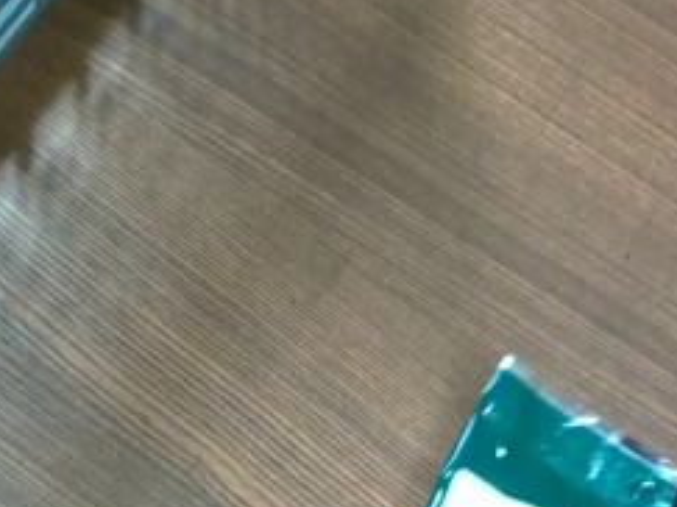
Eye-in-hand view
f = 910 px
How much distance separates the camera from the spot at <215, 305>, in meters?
Its depth is about 0.338 meters.
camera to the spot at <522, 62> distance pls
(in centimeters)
Close to 40.3 centimeters.
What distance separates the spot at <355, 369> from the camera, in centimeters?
Somewhere near 34.6 centimeters.
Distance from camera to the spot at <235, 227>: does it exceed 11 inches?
Yes
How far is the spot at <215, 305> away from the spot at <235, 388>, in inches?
They're about 1.2 inches apart.
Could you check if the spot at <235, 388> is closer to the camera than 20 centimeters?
No
